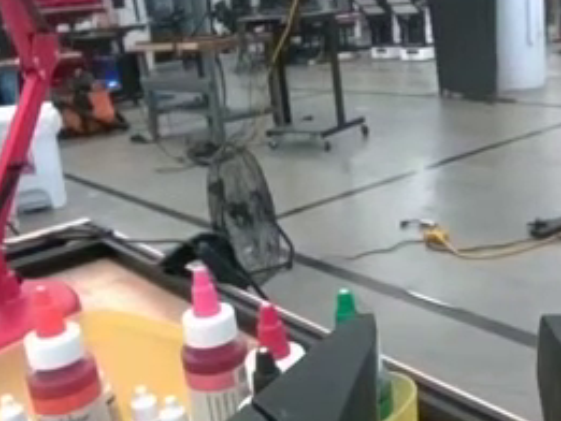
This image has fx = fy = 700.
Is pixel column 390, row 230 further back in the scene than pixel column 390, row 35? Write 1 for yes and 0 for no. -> 0
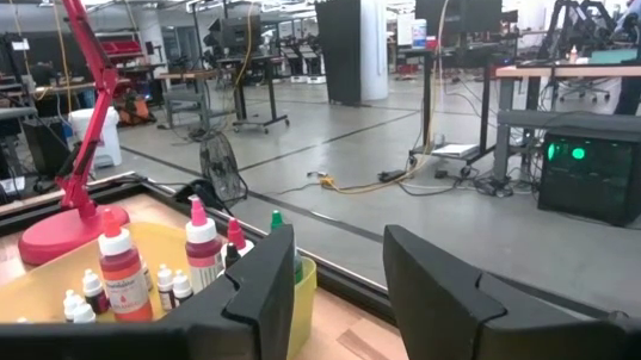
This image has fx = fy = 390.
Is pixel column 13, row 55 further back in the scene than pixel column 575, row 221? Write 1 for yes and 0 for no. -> 1
